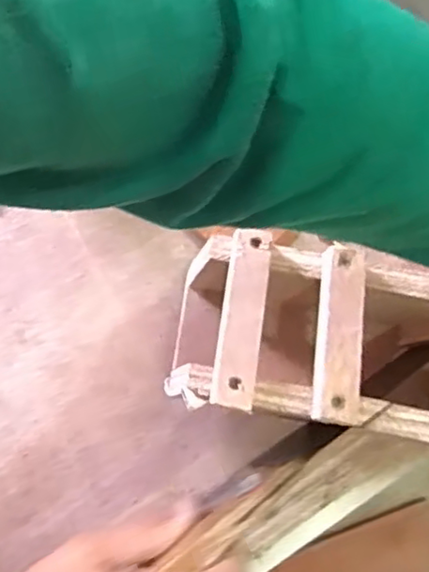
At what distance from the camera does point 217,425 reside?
52.6cm

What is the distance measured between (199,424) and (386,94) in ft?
1.220

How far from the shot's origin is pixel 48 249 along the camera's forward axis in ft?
1.723

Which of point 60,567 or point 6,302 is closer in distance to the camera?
point 60,567

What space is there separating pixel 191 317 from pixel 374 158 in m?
0.290

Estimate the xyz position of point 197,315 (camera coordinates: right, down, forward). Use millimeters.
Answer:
(-15, 20, 487)

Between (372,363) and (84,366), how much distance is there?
0.226 m

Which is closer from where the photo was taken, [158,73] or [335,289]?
[158,73]

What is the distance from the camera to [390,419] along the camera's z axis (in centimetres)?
38.9

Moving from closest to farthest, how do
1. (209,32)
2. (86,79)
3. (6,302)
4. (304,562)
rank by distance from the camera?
(86,79) < (209,32) < (6,302) < (304,562)

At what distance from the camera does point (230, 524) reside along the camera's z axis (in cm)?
36.3

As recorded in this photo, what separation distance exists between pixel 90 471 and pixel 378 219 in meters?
0.348

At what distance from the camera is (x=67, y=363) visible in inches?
20.24

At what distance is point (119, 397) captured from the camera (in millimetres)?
517

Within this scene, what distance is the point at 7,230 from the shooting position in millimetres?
523

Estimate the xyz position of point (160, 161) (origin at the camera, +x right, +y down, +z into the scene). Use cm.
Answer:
(-1.7, -4.0, 19.0)

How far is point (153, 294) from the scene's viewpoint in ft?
1.757

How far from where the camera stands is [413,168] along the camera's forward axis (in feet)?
0.726

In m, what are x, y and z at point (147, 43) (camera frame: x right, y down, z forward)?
(-0.016, -0.060, 0.144)

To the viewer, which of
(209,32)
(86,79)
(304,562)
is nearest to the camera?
(86,79)

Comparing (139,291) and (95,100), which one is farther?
(139,291)

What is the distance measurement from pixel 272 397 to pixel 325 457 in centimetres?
13.3

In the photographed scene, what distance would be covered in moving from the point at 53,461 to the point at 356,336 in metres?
0.266
